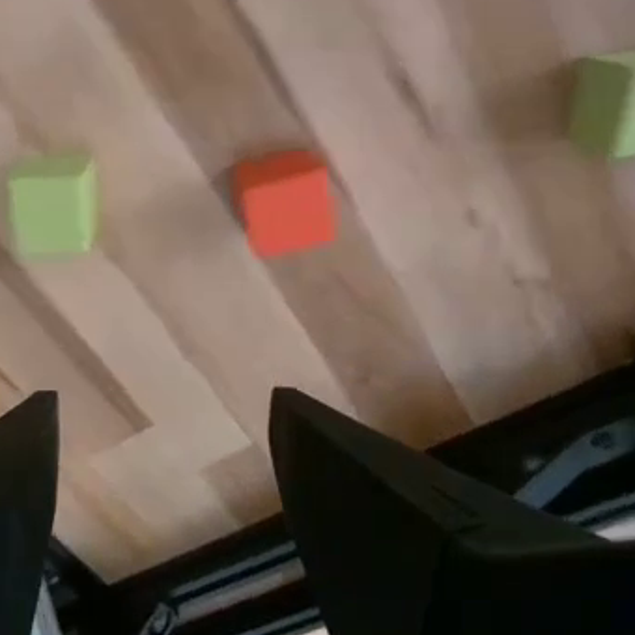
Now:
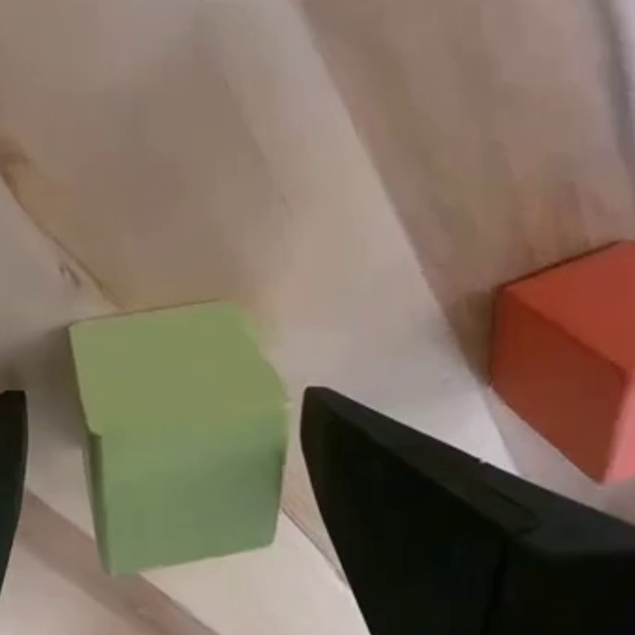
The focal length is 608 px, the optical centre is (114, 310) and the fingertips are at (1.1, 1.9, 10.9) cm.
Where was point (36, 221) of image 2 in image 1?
[6, 108]
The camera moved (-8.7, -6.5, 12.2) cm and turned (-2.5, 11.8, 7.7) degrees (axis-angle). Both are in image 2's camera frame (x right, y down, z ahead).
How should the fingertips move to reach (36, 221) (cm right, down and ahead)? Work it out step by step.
Same point in image 1: (6, 108)
Lens distortion: small
Corrected for the turn = (6, 108) rotated by (2.5, -11.8, -7.7) degrees = (-164, 90)
Shift in x = -164 - 36 = -200 px
Pixels from centre = -164 - 114 = -278 px
Depth = (focal length * move right - pixels from centre * move ahead) / shift = (608 * (-8.7) - (-278) * 12.2) / (-200) = (-5289.6 - (-3391.6)) / (-200) = -1898 / (-200) = 9.5 cm
Right of the camera = (x - centre x) * depth / focal length = (36 - 114) * 9.5 / 608 = -1.2 cm
Down from the camera = (y - centre y) * depth / focal length = (221 - 310) * 9.5 / 608 = -1.4 cm
Offset = (right, down, depth) - fingertips = (-1.2, -1.4, 9.5) - (1.1, 1.9, 10.9) = (-2.3, -3.3, -1.4) cm
Between the fingers? no
